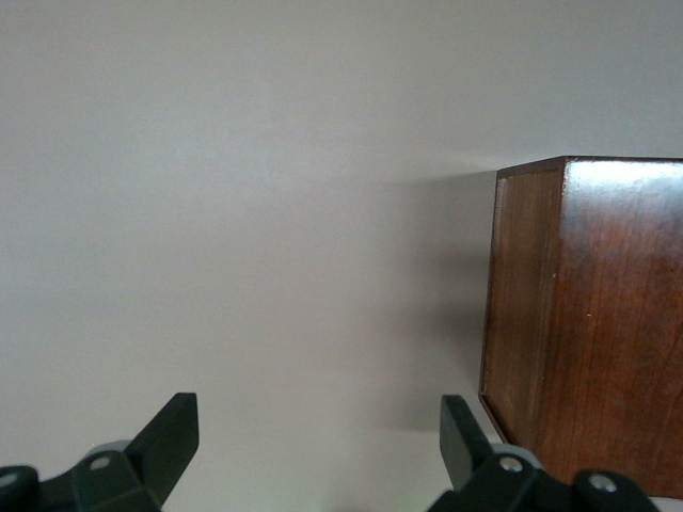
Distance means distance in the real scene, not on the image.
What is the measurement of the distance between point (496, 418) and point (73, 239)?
0.681 m

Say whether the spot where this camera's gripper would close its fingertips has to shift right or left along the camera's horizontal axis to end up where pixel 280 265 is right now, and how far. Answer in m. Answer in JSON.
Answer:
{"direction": "left", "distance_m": 0.088}

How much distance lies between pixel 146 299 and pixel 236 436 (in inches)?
10.48

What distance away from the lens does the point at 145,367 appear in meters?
0.666

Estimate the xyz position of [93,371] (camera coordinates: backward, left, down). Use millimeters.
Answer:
(-672, 412, 182)

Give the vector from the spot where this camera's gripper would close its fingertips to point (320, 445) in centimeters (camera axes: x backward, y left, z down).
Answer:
(-50.4, 2.9, 23.7)

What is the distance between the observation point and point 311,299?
2.075 feet

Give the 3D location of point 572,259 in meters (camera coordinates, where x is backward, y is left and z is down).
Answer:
(-0.393, -0.218, -0.001)

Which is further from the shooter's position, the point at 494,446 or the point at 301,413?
the point at 301,413

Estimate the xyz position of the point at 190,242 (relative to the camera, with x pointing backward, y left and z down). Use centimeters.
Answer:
(-63.1, 23.6, -2.7)

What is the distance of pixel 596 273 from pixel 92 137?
68.7cm

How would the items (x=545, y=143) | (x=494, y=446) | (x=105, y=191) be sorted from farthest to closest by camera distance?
1. (x=105, y=191)
2. (x=545, y=143)
3. (x=494, y=446)

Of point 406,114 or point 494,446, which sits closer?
point 494,446

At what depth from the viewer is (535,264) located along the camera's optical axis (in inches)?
17.41

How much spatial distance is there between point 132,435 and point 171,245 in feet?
1.088

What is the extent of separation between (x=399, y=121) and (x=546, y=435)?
1.418ft

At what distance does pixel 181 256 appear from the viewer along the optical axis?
635mm

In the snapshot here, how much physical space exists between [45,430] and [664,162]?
0.939 m

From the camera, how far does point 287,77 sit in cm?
58.6

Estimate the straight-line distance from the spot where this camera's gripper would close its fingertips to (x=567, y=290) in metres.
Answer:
0.326

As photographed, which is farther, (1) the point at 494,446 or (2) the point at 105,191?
(2) the point at 105,191

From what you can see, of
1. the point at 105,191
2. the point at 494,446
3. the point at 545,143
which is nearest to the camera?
the point at 494,446

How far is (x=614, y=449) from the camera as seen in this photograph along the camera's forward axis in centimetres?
41.8

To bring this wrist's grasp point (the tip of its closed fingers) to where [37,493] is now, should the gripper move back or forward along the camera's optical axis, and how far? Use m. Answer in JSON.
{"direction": "back", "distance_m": 0.060}

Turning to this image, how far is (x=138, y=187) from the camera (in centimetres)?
62.3

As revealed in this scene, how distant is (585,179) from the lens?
1.252 ft

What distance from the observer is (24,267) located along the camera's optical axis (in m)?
0.652
